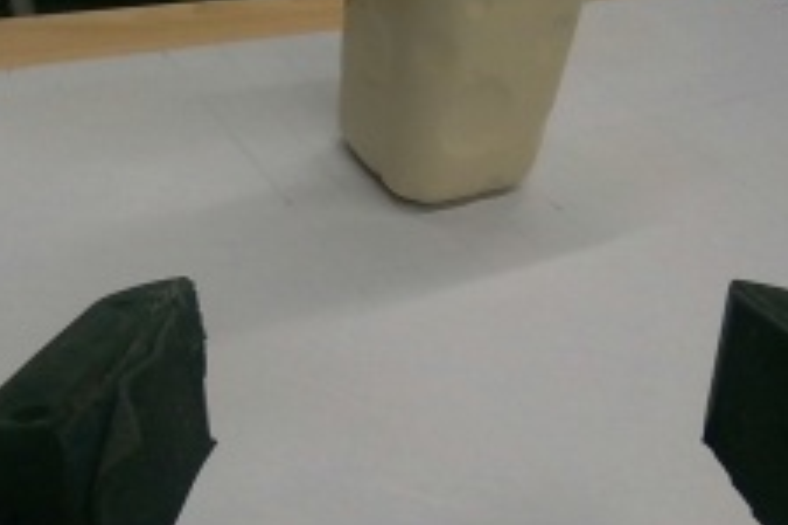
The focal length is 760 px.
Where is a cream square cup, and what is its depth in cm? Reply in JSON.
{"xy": [457, 36], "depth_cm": 29.0}
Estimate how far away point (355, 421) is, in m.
0.265
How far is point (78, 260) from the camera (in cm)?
29.7
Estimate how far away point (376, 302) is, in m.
0.308
